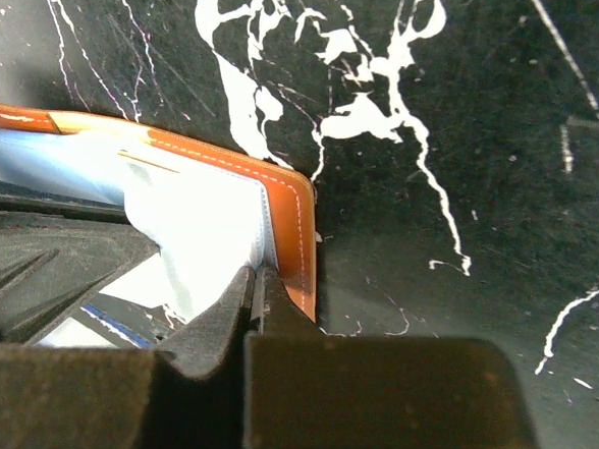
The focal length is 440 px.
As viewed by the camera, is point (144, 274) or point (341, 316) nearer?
point (341, 316)

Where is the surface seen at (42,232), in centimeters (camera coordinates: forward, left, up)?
(14.4, 8.7, -0.3)

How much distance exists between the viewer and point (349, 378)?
3.2 centimetres

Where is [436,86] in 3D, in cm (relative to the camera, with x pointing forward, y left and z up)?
(8.3, -2.5, 2.6)

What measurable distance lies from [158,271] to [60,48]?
0.093 m

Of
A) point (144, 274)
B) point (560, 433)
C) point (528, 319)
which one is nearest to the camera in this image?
point (528, 319)

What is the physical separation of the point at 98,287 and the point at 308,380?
155mm

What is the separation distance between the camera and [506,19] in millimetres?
70

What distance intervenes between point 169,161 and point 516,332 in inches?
4.37

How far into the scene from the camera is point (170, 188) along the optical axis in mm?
146

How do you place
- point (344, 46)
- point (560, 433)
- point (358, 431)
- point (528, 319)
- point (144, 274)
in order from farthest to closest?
point (144, 274)
point (560, 433)
point (528, 319)
point (344, 46)
point (358, 431)

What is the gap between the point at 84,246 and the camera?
0.508 feet

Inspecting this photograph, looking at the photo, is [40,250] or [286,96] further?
[40,250]

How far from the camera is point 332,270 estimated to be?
140 millimetres

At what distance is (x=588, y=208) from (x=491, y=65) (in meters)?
0.033

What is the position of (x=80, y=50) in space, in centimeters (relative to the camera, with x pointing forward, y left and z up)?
(12.9, 6.6, 5.3)

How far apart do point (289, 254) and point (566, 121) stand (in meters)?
0.085

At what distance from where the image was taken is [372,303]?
0.465 ft

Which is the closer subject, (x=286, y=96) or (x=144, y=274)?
(x=286, y=96)

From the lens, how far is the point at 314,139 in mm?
107

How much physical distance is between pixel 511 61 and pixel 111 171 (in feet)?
0.427

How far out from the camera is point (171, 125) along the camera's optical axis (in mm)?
132

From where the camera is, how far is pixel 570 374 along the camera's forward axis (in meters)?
0.117
